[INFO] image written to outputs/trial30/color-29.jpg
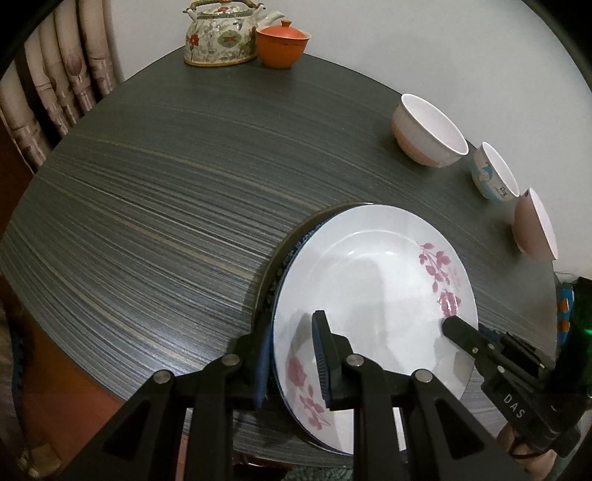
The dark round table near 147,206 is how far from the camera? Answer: 0.163 meters.
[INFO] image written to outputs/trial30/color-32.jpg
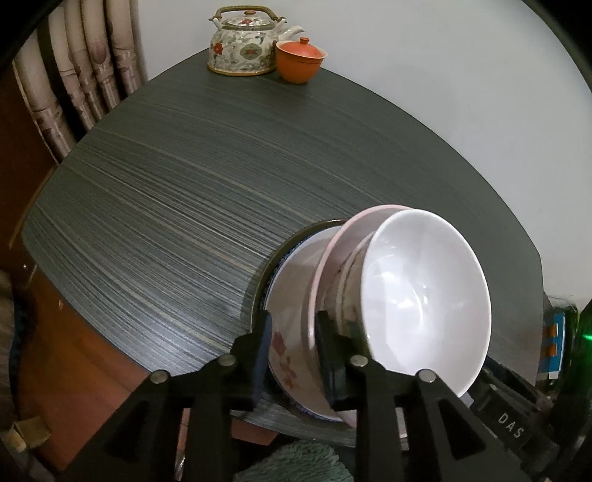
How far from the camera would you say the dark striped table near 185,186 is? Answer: 0.213 meters.
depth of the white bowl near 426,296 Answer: 0.141 meters.
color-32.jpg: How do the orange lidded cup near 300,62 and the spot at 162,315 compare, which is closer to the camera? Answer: The spot at 162,315.
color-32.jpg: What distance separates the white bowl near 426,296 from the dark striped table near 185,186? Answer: 0.242 meters.
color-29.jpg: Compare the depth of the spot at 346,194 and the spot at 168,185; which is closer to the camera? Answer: The spot at 168,185.
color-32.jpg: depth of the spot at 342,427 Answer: 0.172 meters.
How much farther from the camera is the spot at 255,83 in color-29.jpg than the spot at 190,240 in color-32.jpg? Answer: 0.052 meters.
